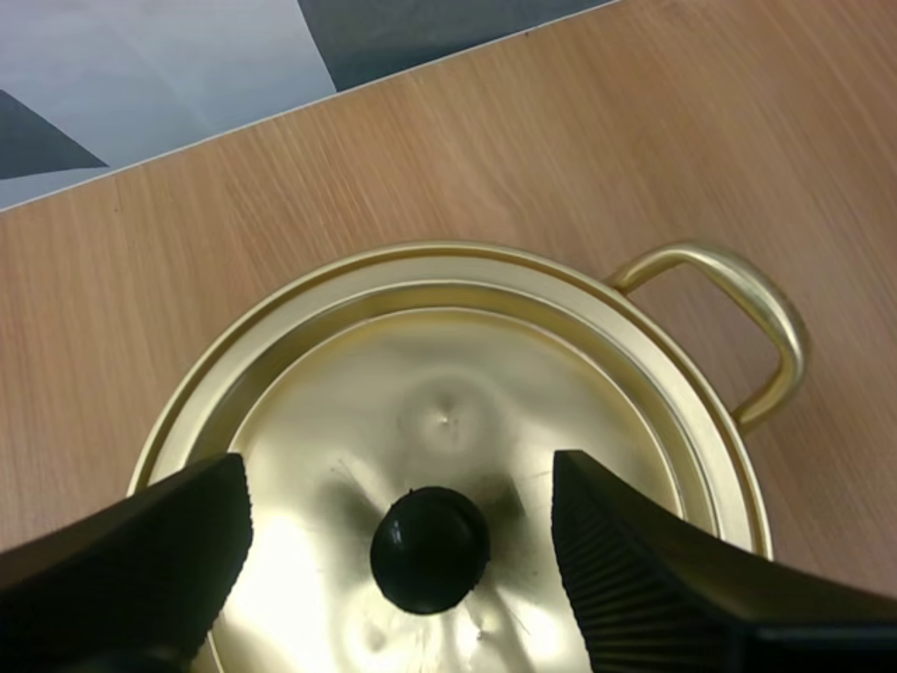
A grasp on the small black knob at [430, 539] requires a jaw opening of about 2.9cm.
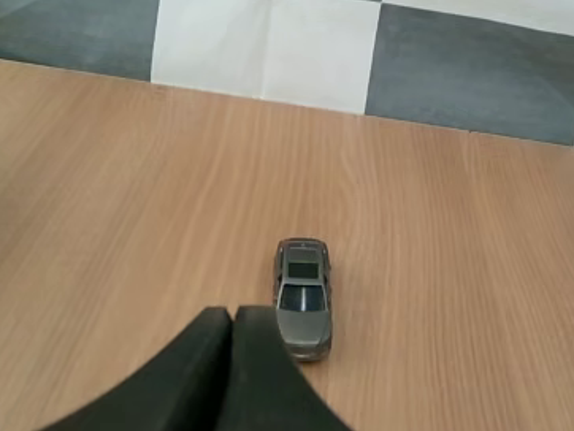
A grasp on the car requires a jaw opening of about 2.4cm.
